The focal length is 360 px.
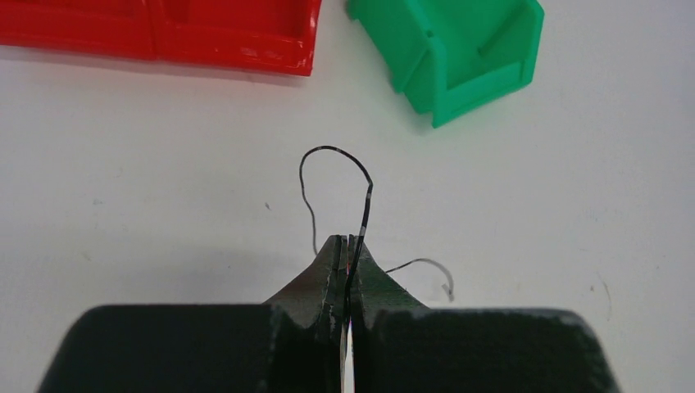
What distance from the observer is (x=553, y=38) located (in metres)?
0.41

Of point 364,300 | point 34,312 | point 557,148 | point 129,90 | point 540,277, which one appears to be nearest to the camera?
point 364,300

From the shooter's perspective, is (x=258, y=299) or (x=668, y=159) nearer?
(x=258, y=299)

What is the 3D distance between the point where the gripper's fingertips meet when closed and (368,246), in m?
0.14

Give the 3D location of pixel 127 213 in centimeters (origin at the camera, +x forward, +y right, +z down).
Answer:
(26.2, -16.7, 1.0)

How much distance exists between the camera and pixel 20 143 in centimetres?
26.1

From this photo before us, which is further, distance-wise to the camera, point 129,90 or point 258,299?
point 129,90

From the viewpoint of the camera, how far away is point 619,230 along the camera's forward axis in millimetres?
347

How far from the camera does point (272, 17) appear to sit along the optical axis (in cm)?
33.4

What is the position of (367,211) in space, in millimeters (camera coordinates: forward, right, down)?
(294, 12, 10)

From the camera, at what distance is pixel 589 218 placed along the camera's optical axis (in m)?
0.34

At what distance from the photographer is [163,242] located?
0.26 m

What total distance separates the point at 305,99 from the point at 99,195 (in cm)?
17.9

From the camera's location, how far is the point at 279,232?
280 mm

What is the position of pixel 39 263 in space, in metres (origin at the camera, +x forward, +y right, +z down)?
(0.242, -0.215, 0.044)

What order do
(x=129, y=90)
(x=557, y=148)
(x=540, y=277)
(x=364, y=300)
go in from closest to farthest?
(x=364, y=300), (x=129, y=90), (x=540, y=277), (x=557, y=148)

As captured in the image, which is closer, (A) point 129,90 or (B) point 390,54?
(A) point 129,90

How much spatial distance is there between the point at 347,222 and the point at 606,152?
29.1 centimetres

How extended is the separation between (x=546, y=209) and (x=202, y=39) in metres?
0.33

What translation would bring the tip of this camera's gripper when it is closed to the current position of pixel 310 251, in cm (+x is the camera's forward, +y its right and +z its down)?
(13.2, -3.2, 2.3)

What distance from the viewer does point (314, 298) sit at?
0.08m

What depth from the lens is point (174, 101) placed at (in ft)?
0.96

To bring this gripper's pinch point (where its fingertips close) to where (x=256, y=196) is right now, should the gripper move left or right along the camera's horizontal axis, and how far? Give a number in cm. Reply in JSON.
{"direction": "left", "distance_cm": 7.5}

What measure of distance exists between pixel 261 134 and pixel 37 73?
0.18m

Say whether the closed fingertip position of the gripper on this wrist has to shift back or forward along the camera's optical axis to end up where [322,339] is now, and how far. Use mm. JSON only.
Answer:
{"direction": "back", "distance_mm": 104}

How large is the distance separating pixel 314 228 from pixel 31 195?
8.06 inches

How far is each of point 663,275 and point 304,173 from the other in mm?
359
